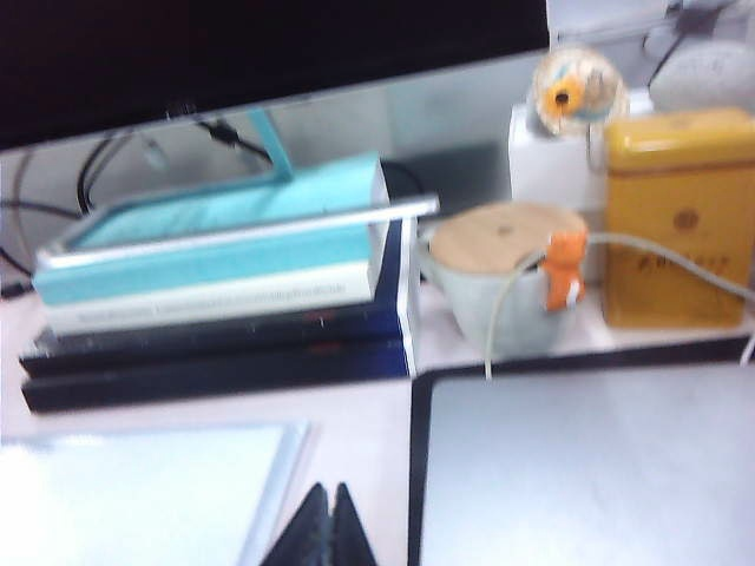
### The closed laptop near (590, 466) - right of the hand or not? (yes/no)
Yes

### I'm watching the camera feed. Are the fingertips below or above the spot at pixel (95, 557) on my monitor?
In the image, the fingertips are above the spot at pixel (95, 557).

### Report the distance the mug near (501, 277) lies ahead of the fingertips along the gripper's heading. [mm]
About 216 mm along the axis.

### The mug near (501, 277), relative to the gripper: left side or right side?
Right, I think.

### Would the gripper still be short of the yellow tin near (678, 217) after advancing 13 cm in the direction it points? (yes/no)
Yes

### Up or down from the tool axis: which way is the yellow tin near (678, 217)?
The gripper should go down.

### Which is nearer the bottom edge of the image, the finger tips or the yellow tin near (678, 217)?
The finger tips are nearer the bottom of the image than the yellow tin near (678, 217).

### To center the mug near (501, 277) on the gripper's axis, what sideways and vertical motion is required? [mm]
Move the gripper 75 mm right and 85 mm down.

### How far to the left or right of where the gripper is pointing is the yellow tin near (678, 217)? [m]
About 0.183 m right, I think.

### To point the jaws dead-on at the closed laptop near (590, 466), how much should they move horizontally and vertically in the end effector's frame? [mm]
Move 102 mm right and 121 mm down.

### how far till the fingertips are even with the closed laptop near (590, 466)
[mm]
Roughly 108 mm.

